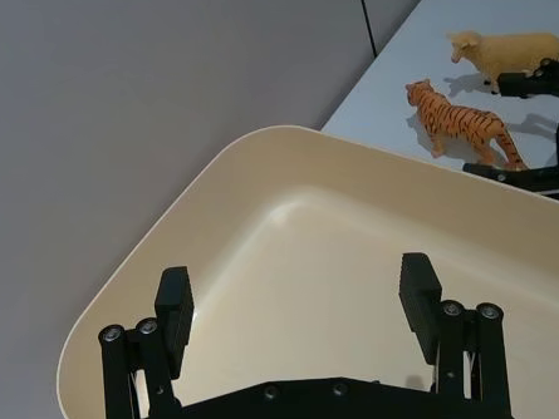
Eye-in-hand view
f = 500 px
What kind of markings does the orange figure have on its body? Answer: It has dark stripes across its body.
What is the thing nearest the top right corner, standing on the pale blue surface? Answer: It is a yellowish four-legged toy animal that looks something like a sheep or a cow.
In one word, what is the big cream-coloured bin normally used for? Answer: Storage
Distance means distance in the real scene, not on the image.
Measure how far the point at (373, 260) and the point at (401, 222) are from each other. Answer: 35 millimetres
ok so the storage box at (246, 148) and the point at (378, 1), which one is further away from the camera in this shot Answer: The point at (378, 1)
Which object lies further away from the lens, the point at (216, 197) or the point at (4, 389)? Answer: The point at (216, 197)
